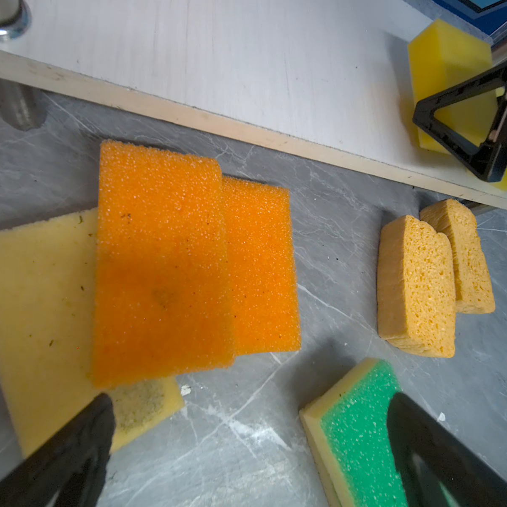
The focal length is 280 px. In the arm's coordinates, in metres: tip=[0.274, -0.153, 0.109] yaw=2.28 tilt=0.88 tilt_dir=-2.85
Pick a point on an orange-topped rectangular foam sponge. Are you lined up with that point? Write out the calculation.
Orange-topped rectangular foam sponge: at (162, 317)
Where the gripper would land if it went straight down: (179, 383)
Gap right in the image ≈ -0.021 m
Gap up in the image ≈ 0.032 m
Image right, in the arm's axes = (cos(yaw), sin(yaw)) = (cos(2.28), sin(2.28)) = (-0.651, 0.759)
Image up, in the arm's axes = (-sin(yaw), cos(yaw)) = (-0.759, -0.651)
Move = gap right · image right + gap up · image up = -0.021 · (-0.651, 0.759) + 0.032 · (-0.759, -0.651) = (-0.011, -0.037) m
Target = tip + move = (0.274, -0.153) + (-0.011, -0.037) = (0.263, -0.190) m
Length of the move = √((-0.011)² + (-0.037)²) = 0.039 m
Lined up (within 0.02 m)? 0.039 ≥ 0.02, so no
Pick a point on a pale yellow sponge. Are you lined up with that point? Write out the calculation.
Pale yellow sponge: at (30, 266)
Where the gripper would land if it went straight down: (179, 383)
Gap right in the image ≈ -0.083 m
Gap up in the image ≈ 0.055 m
Image right, in the arm's axes = (cos(yaw), sin(yaw)) = (cos(2.28), sin(2.28)) = (-0.651, 0.759)
Image up, in the arm's axes = (-sin(yaw), cos(yaw)) = (-0.759, -0.651)
Move = gap right · image right + gap up · image up = -0.083 · (-0.651, 0.759) + 0.055 · (-0.759, -0.651) = (0.012, -0.099) m
Target = tip + move = (0.274, -0.153) + (0.012, -0.099) = (0.286, -0.252) m
Length of the move = √(0.012² + (-0.099)²) = 0.100 m
Lined up (within 0.02 m)? 0.100 ≥ 0.02, so no
